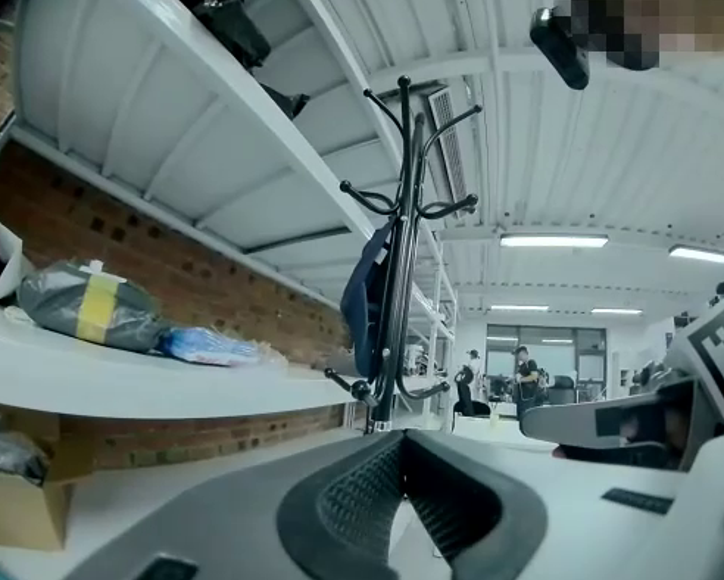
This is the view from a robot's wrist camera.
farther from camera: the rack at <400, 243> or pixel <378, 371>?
The rack at <400, 243>.
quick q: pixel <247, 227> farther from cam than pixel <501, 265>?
Nope.
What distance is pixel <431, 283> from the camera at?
6 ft.
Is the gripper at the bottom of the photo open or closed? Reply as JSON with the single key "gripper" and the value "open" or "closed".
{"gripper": "closed"}
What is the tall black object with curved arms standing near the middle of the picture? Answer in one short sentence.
It is a coat rack.
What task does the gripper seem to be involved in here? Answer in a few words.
Hanging up or taking down an item at a coat rack
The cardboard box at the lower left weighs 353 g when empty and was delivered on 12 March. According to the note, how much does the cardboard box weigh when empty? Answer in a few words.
353 g
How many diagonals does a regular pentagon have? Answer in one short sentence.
A regular pentagon has five diagonals.
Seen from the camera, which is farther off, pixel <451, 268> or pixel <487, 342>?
Pixel <487, 342>.
